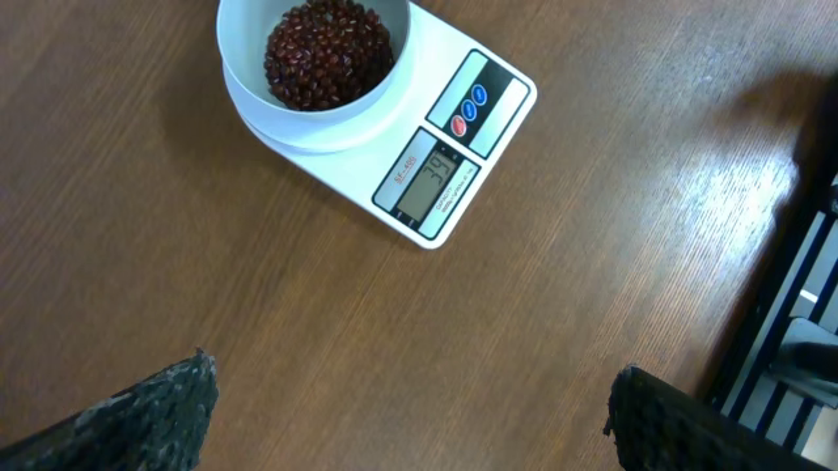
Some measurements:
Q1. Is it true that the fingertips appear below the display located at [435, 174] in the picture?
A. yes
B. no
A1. A. yes

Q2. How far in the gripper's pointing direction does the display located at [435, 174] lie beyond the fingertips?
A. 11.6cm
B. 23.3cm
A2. B. 23.3cm

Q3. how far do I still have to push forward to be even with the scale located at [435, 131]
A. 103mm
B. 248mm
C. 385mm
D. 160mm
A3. B. 248mm

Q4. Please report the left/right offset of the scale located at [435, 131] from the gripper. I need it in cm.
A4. Right: 1.2cm

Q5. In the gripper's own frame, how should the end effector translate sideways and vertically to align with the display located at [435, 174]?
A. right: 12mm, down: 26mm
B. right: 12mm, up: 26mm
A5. A. right: 12mm, down: 26mm

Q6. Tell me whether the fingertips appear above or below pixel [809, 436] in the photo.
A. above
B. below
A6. A. above

